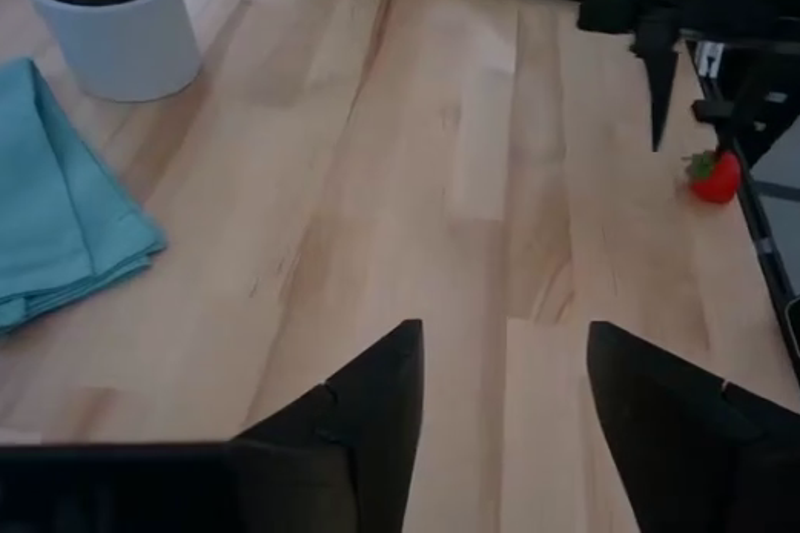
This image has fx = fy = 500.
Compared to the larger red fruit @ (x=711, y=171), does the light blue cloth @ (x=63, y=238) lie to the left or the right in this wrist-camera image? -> Left
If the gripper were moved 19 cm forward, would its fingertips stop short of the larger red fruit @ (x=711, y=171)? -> Yep
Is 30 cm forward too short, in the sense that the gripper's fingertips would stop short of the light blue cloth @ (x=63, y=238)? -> Nope
